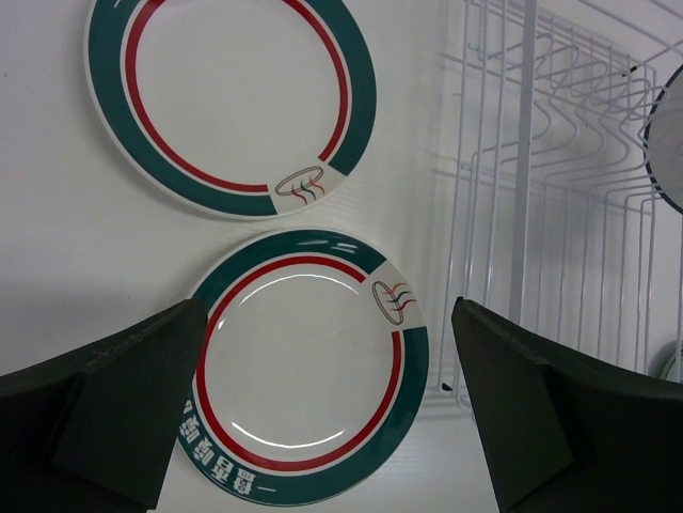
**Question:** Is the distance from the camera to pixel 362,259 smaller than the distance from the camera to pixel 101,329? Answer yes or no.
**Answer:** no

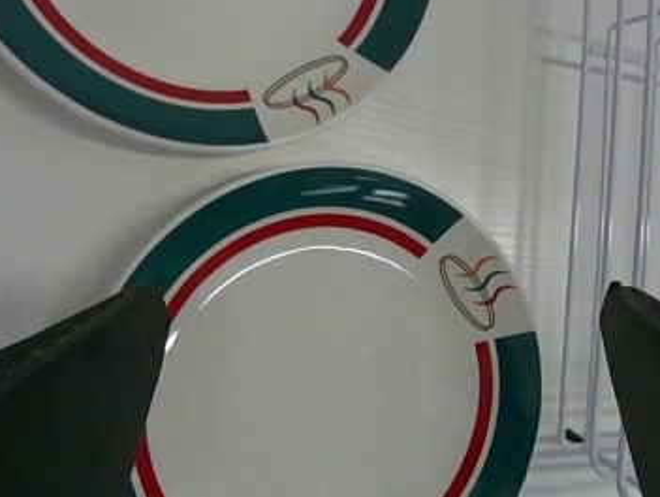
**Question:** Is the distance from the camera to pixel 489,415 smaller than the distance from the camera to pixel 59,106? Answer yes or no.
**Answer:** no

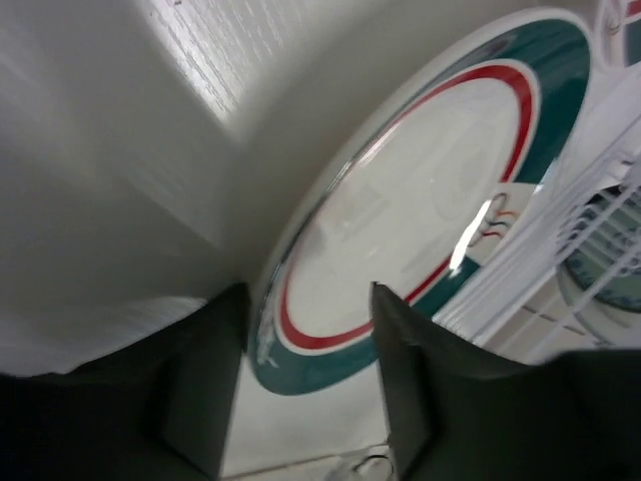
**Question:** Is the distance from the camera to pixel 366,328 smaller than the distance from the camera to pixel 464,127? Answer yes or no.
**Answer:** no

